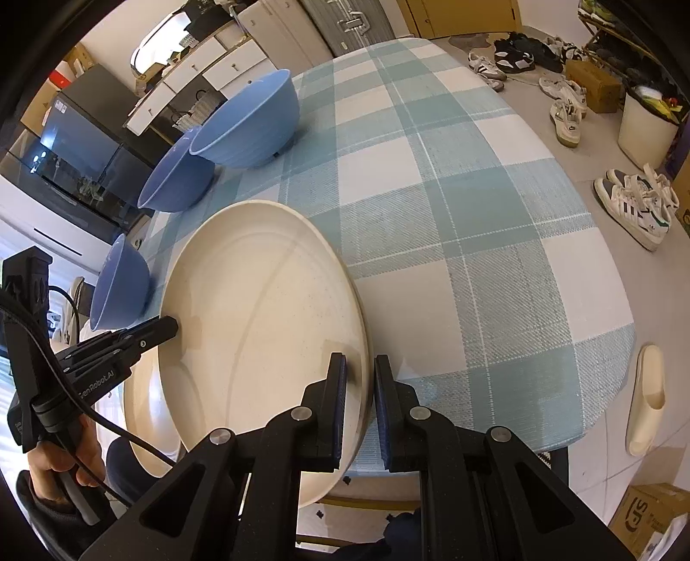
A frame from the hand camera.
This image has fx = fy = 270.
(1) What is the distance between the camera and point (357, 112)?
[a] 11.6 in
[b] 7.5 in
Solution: [a] 11.6 in
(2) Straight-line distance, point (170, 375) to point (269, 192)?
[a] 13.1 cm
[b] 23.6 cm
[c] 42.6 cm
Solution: [b] 23.6 cm
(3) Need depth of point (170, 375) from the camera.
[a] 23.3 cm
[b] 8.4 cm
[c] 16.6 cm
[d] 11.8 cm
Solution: [c] 16.6 cm
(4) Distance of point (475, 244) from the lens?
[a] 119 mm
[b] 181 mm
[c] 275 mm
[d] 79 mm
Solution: [b] 181 mm
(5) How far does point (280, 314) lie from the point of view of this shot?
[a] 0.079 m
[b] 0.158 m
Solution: [b] 0.158 m
